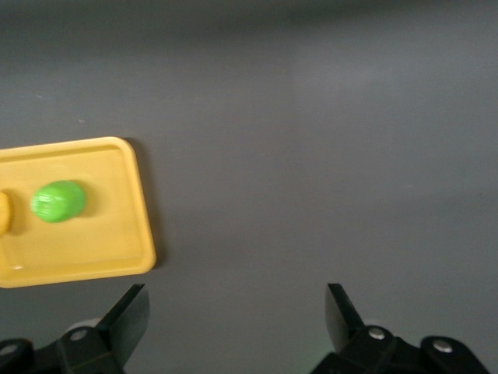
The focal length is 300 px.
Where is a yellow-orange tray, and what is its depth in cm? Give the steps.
Position in the image: (106, 241)
Edge pixels: (64, 142), (78, 278)
Size in pixels = sqrt((78 - 64)^2 + (278 - 142)^2) = 137 px
True size: about 26.1 cm
Depth = focal length * true size / size in pixels = 300 * 26.1 / 137 = 57.2 cm
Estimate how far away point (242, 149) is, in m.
0.556
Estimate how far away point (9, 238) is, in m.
0.585
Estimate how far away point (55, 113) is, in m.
0.535
